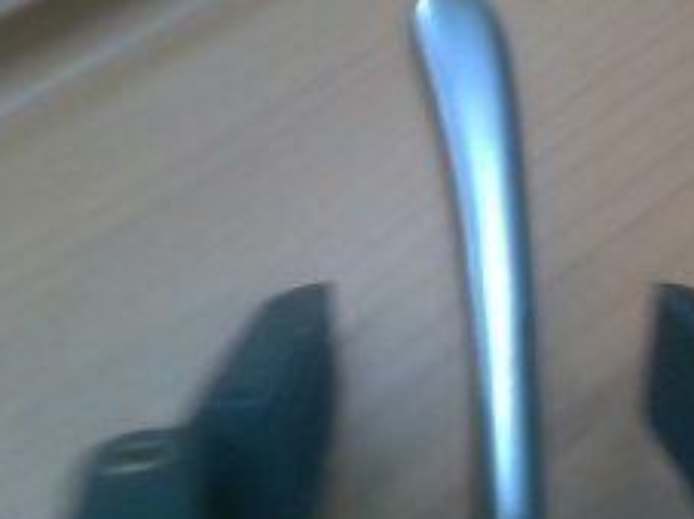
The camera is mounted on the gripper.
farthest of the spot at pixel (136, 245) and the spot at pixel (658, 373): spot at pixel (136, 245)
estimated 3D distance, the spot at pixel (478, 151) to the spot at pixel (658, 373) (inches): 2.3
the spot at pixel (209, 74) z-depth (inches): 5.4
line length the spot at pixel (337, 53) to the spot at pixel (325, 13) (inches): 0.4
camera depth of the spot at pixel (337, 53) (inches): 5.5
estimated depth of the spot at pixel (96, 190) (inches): 5.1
